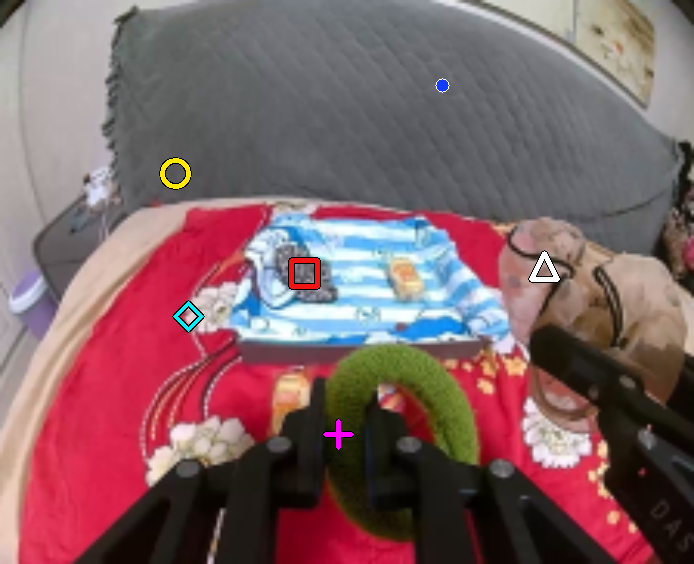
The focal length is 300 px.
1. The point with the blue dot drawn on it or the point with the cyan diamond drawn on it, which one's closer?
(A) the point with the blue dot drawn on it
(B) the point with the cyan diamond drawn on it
B
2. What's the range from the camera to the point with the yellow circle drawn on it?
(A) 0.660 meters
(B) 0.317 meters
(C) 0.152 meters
A
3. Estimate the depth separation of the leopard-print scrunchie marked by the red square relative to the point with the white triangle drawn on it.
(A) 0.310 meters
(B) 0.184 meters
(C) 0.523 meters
A
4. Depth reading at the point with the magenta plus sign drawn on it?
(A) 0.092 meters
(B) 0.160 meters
A
